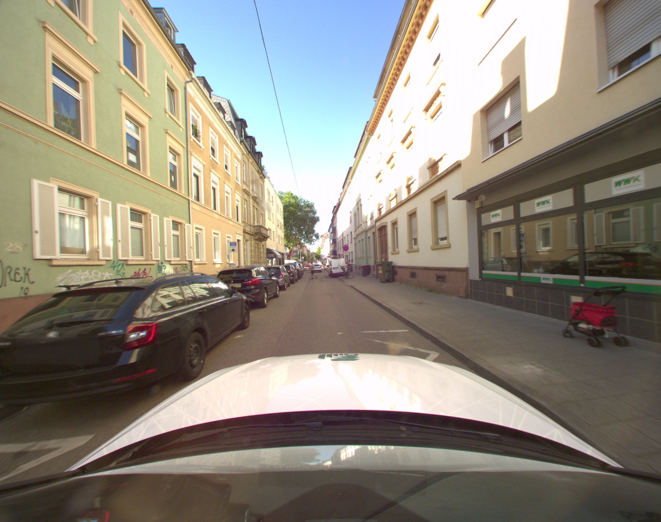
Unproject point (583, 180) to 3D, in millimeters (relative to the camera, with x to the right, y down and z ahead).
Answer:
(4650, -1468, 4635)

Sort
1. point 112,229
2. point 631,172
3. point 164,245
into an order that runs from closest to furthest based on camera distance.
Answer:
point 631,172 < point 112,229 < point 164,245

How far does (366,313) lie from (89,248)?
854cm

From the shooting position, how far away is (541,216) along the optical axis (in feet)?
18.1

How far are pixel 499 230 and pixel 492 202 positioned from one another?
145 centimetres

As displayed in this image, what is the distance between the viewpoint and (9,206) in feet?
17.7

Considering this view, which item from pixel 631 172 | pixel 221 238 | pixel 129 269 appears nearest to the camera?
pixel 631 172

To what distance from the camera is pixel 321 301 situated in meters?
9.96

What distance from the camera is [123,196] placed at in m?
8.63

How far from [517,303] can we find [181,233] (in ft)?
45.7

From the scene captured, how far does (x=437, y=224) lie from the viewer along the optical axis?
1051 centimetres

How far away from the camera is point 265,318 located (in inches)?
287

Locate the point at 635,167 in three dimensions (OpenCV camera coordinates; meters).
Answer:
(4.69, -1.42, 3.87)

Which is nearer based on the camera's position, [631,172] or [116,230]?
[631,172]

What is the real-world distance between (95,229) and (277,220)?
3708 cm

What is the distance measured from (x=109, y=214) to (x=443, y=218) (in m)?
11.8

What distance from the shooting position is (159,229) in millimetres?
10485

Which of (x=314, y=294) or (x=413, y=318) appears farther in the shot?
(x=314, y=294)

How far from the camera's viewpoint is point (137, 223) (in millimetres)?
9480

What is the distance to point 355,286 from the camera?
14938 millimetres

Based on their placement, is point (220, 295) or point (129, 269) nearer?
point (220, 295)

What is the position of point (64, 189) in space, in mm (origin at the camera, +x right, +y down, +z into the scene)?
(-7201, -1833, 6588)

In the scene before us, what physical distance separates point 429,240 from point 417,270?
177 centimetres
